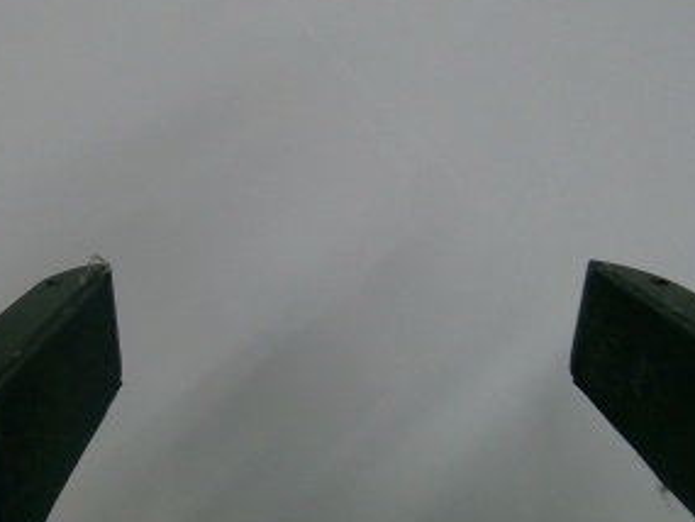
distant one of the surface at (198, 406), the surface at (506, 86) ... surface at (506, 86)
estimated depth of the surface at (118, 247) (cm) ... 15
deeper object, the surface at (164, 308) vs the surface at (6, 37) ... surface at (6, 37)
lens-to-surface at (269, 179) distance (cm) ... 17
sensor-to-surface at (201, 176) distance (cm) ... 16
distance from the surface at (198, 406) to the surface at (6, 37) (cm) ... 16
